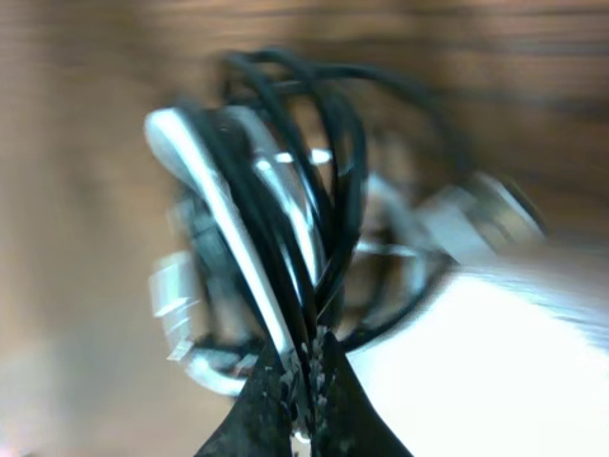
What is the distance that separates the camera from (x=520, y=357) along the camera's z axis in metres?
0.110

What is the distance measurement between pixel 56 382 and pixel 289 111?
0.334 metres

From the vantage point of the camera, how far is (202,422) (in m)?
0.213

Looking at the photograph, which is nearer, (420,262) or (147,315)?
(420,262)

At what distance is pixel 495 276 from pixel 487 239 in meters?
0.010

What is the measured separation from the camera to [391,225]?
0.411 ft

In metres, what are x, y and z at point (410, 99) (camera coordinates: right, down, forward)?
(0.029, -0.036, 0.114)

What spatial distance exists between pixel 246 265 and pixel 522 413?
0.278 ft

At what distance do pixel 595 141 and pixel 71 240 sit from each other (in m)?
0.280

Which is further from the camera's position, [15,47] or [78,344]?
[78,344]

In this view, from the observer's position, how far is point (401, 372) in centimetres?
13.4

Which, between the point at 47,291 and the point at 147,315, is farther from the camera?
the point at 47,291

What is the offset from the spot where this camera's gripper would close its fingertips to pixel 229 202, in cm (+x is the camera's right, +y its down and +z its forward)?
(-1.6, -4.1, 1.2)

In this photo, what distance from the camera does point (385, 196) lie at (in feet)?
0.409

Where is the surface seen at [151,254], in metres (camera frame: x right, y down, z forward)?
(-0.079, 0.013, 0.209)

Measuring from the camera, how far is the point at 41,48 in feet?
0.784

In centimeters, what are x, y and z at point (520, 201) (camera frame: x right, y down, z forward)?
(5.3, -0.7, 10.3)

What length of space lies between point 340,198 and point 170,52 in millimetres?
105

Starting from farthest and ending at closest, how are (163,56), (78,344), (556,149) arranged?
(78,344) → (163,56) → (556,149)

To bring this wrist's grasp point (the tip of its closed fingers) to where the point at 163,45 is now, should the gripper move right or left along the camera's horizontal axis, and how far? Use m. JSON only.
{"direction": "left", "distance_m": 0.057}

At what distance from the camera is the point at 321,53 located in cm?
12.8

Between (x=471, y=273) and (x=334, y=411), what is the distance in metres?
0.067

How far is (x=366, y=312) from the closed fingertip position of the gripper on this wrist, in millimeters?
49

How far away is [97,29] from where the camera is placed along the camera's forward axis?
20.0 centimetres

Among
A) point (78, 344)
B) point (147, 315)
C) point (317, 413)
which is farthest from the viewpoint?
point (78, 344)

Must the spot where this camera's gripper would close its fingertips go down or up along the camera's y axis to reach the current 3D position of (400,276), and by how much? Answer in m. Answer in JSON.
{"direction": "up", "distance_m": 0.020}

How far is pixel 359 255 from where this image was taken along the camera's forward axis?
0.134 meters
